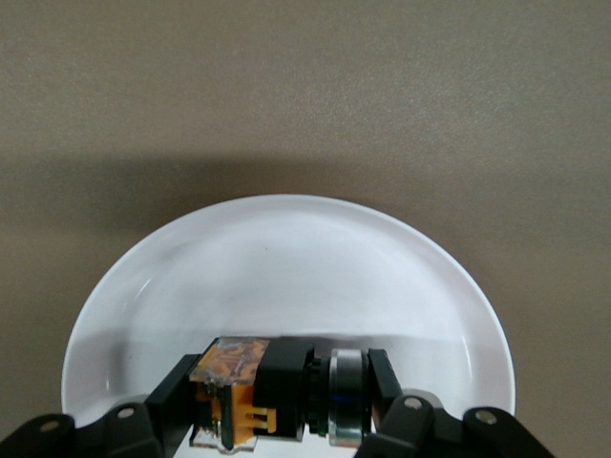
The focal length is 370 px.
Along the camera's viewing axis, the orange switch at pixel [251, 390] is 125 millimeters out.
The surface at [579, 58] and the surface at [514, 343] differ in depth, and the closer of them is the surface at [579, 58].
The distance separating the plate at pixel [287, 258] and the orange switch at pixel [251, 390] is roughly 51 millimeters.
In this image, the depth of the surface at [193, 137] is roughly 146 millimeters.
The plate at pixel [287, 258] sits 150 millimeters from the camera.
